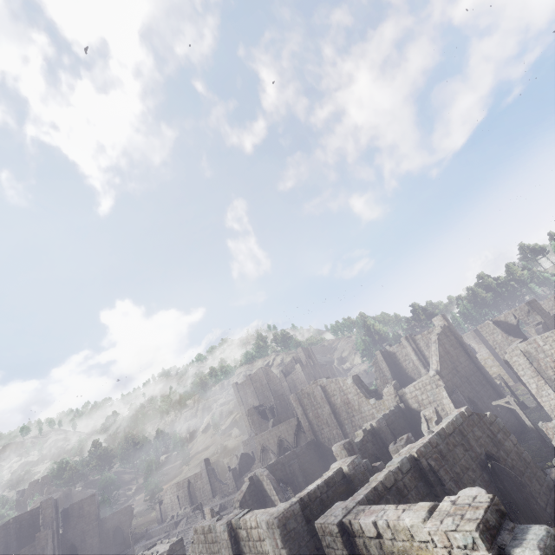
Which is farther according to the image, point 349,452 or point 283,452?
point 283,452

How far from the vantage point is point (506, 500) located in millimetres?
12789

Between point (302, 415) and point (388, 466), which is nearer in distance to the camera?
point (388, 466)

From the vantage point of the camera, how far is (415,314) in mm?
79812

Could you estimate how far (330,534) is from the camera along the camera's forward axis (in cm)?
892

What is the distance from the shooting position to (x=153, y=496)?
2494 inches

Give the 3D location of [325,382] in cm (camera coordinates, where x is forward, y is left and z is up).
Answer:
(3512, -609, -1334)

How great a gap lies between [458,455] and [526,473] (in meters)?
5.07

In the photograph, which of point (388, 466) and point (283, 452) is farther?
point (283, 452)

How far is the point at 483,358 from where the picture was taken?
53.3 m

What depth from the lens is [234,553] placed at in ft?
45.2

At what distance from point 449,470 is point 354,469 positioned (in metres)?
4.54

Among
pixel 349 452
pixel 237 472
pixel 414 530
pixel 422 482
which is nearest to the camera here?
pixel 414 530

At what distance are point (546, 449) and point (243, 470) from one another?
42978mm

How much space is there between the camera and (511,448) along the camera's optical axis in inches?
591

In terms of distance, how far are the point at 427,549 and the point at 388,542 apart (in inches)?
49.7

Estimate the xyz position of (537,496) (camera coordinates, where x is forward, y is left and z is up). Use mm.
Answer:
(13781, -12898, -10874)

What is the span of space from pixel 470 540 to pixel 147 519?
84.6 meters

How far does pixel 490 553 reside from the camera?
210 inches

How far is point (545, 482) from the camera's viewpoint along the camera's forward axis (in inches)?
577

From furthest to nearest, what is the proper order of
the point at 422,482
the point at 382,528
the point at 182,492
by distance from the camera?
the point at 182,492
the point at 422,482
the point at 382,528

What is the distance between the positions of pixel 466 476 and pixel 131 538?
48.9 metres

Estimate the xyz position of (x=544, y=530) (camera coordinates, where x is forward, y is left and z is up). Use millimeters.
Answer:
(5387, -5176, -4907)
